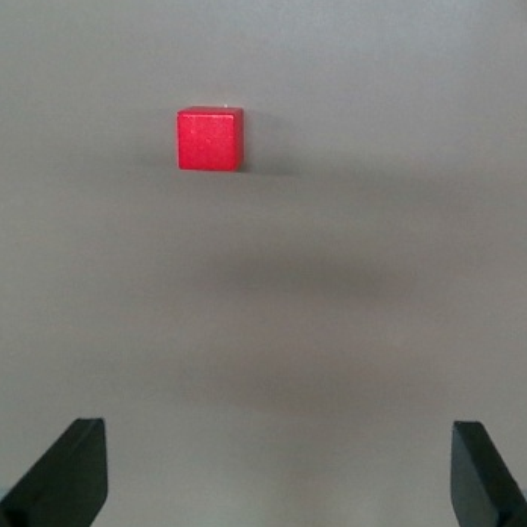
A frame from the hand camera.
- the red block at (208, 130)_width (cm): 5
